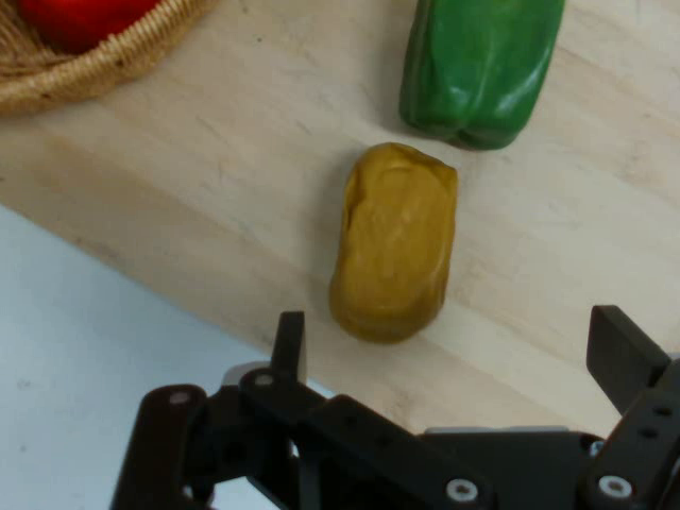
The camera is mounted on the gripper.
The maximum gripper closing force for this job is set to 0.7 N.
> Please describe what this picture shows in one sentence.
A black gripper is positioned over a pale wooden surface that holds a yellowish-brown potato-like object, a glossy green pepper-like object and a woven basket containing something red.
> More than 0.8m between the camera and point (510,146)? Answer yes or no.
No.
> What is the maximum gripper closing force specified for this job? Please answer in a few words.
0.7 N
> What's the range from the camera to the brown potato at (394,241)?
Roughly 0.277m.
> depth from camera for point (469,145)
Roughly 0.320m.
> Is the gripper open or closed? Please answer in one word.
Open
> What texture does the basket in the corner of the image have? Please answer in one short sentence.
The basket has a woven, straw-like texture.
